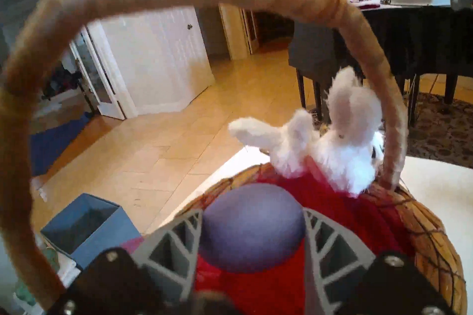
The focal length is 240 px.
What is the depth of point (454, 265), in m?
0.126
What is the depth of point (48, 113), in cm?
406.4
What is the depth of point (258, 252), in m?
0.099
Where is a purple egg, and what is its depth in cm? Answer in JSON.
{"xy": [254, 231], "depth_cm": 10.0}
